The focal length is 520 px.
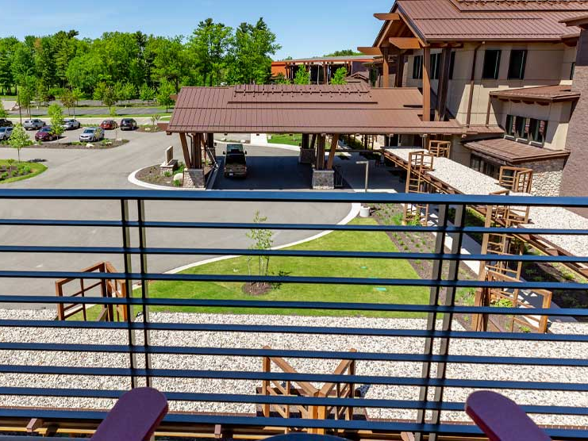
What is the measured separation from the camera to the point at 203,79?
5759cm

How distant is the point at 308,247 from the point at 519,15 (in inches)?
693

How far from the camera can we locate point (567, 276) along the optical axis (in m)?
14.8

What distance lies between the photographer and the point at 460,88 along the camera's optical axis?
25.3 meters

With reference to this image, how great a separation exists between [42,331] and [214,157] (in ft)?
63.2

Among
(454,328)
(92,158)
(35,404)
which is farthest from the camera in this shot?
(92,158)

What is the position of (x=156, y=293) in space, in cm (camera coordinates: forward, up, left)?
(1113, -161, 304)

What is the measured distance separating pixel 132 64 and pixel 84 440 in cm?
6814

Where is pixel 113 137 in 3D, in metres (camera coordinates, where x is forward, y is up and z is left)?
(37.45, 6.25, 13.60)

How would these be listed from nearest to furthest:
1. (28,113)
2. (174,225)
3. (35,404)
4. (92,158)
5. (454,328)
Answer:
(174,225), (35,404), (454,328), (92,158), (28,113)

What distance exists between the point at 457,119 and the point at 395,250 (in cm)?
1120

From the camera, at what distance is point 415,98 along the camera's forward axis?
25248 mm

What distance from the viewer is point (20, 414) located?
2505 mm

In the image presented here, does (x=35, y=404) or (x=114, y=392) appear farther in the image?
(x=35, y=404)

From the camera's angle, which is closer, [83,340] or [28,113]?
[83,340]

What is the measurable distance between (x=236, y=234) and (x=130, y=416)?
50.5ft

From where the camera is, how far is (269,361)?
654 cm

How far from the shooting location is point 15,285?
1188 centimetres

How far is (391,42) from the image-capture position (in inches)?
981

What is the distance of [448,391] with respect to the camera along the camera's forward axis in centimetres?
775

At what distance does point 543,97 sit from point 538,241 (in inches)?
343

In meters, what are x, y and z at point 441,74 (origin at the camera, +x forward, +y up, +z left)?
(24.92, 6.72, -6.69)

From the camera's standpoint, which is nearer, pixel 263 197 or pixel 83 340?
pixel 263 197
